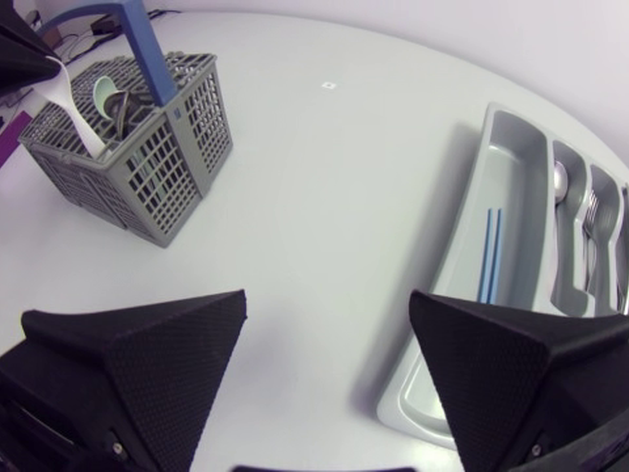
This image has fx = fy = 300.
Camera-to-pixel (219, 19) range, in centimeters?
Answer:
58.9 cm.
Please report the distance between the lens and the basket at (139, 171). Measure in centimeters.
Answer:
18.9 cm.
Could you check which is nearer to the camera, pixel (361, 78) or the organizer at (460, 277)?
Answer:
The organizer at (460, 277).
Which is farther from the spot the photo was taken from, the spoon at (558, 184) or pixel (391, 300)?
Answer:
The spoon at (558, 184).
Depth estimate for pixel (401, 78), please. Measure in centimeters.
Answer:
40.7 cm.
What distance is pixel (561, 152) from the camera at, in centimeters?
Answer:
26.5 cm.
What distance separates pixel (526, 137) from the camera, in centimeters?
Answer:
28.5 cm.
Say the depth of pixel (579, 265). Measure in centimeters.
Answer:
21.2 cm.
